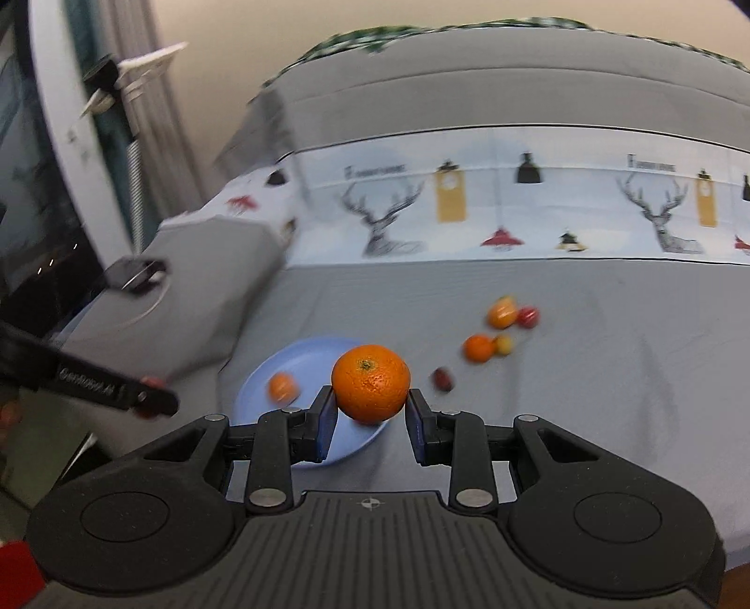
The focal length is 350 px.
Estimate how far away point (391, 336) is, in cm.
49.9
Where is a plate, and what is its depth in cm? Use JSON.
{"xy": [263, 375], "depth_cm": 45.1}
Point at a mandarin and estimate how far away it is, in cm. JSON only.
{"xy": [371, 382], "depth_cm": 13.1}
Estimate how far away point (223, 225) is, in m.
0.593
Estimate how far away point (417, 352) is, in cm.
46.5
